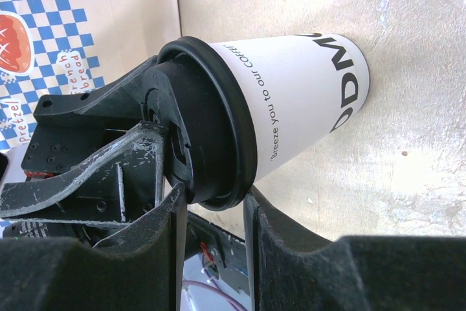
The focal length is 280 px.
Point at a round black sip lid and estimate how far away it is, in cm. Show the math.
Pixel: (196, 103)
Edge pixels: (176, 40), (226, 208)
Apparent size = sqrt((226 - 176)^2 + (208 - 40)^2) = 175 px
Physical size ≈ 7.9 cm
Distance from the camera = focal length * physical size / apparent size = 280 * 7.9 / 175 = 12.6 cm
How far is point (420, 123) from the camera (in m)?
0.159
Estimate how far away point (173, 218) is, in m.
0.098
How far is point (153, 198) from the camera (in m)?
0.178
